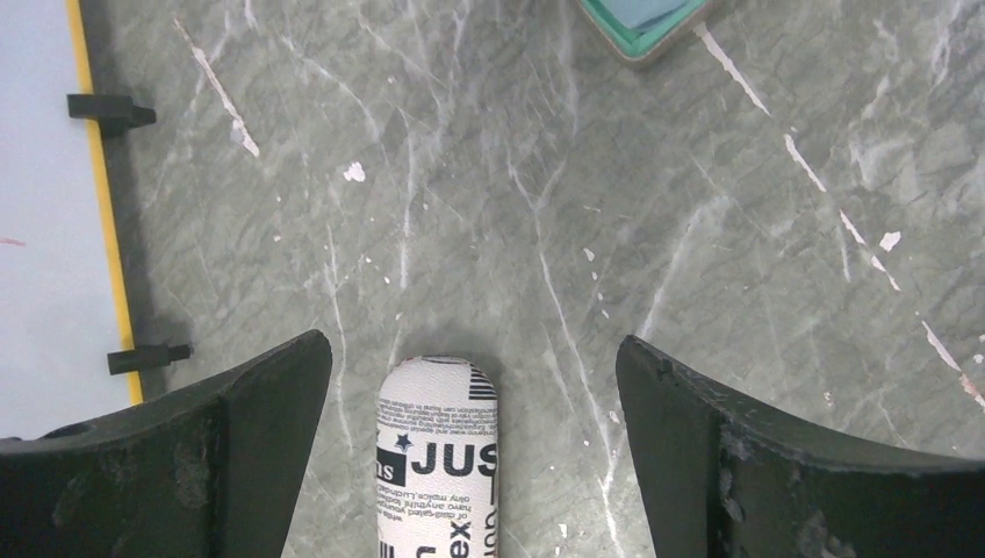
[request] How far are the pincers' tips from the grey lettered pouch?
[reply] 12 cm.
